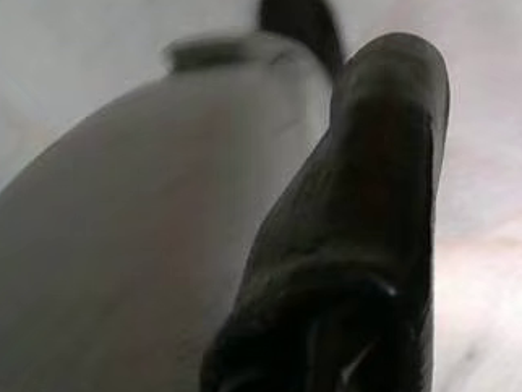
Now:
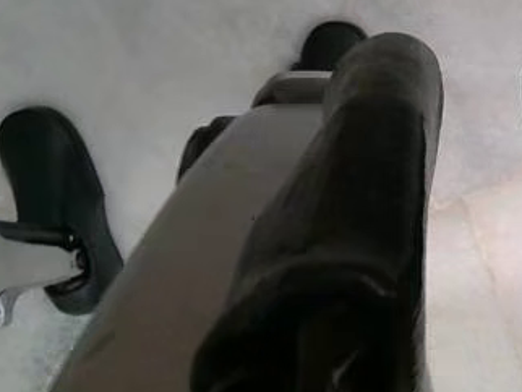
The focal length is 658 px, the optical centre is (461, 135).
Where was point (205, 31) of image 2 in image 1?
[228, 8]
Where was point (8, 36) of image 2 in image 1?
out of view
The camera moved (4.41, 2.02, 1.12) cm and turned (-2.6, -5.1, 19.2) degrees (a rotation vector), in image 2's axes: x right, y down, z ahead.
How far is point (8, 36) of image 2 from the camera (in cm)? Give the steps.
Match in image 1: out of view, so can't triangulate
Depth ≈ 57.5 cm
